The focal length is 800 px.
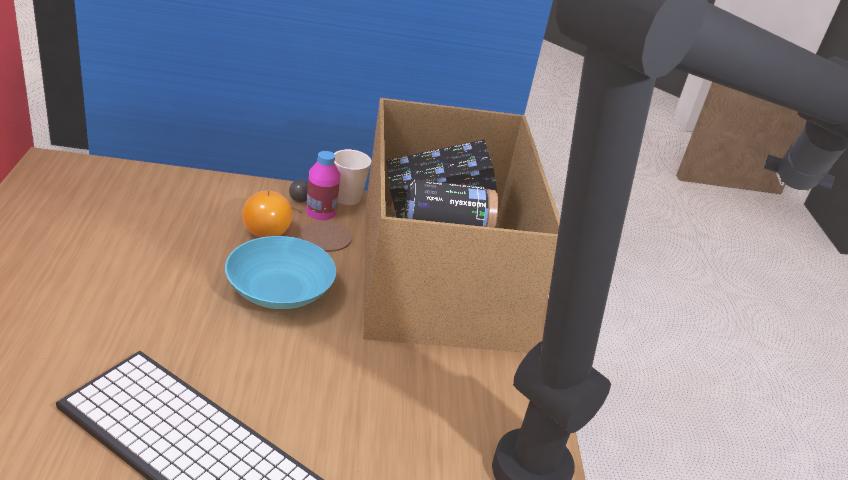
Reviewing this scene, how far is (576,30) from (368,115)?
48.18 inches

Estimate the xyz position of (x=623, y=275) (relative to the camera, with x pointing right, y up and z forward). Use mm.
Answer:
(657, -117, 2624)

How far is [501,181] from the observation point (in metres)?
1.491

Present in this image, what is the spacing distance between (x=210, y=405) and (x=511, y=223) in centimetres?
62.9

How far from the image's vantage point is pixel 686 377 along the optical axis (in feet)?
7.399

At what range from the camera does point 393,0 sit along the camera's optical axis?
5.469ft

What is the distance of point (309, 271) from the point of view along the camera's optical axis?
1297 millimetres

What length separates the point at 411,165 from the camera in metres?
1.331

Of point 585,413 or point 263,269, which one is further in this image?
point 263,269

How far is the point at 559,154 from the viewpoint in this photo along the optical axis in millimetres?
3270

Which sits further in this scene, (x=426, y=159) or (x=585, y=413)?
(x=426, y=159)

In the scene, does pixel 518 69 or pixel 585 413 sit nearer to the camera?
pixel 585 413

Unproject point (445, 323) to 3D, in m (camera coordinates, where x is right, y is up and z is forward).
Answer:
(0.032, -0.125, 1.191)

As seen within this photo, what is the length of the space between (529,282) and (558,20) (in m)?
0.573

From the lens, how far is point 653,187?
316.1 centimetres

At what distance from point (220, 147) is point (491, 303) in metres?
0.950

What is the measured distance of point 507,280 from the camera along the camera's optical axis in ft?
3.771
